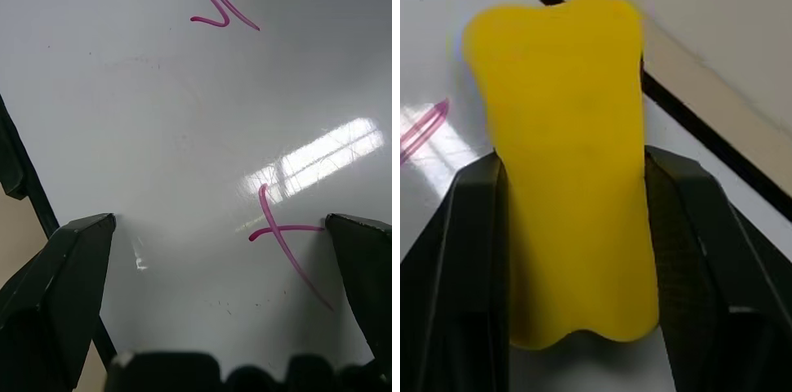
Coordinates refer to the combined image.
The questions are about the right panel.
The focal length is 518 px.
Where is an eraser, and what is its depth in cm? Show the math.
Position in the image: (569, 177)
Edge pixels: (549, 6), (580, 330)
Apparent size = √((580 − 549)² + (330 − 6)²) = 325 px
Actual size ≈ 6.2 cm
Distance = focal length × actual size ÷ apparent size = 518 × 6.2 ÷ 325 = 9.9 cm
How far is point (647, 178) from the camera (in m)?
0.093
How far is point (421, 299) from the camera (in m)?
0.065
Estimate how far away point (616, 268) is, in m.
0.089
